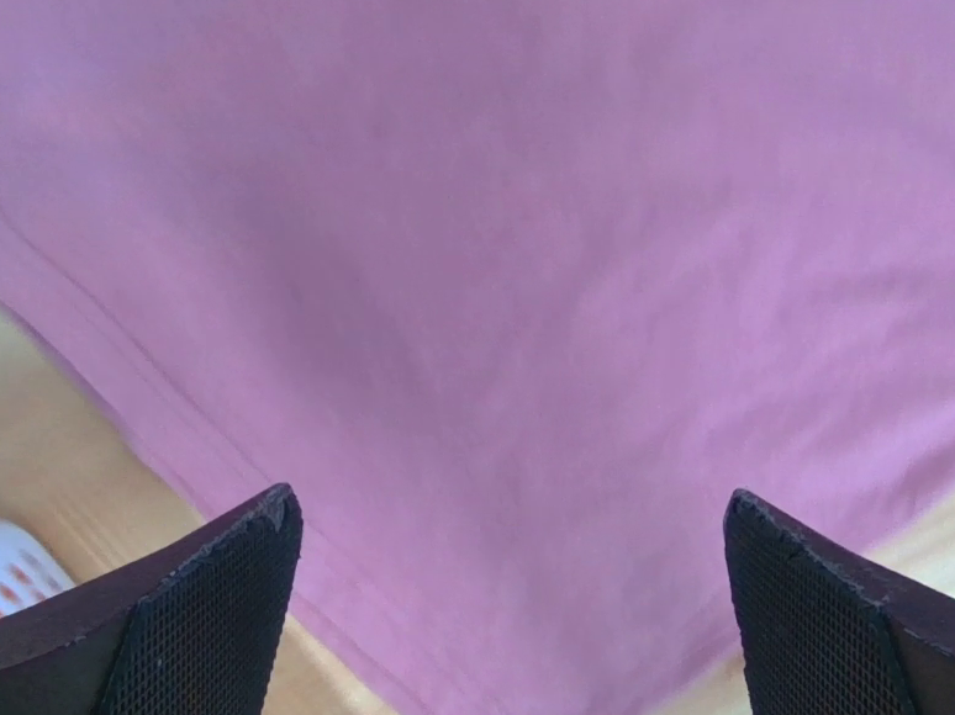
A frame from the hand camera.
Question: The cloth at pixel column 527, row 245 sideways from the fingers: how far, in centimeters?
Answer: 0.4 cm right

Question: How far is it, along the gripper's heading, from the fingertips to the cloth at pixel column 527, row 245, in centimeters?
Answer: 13.2 cm

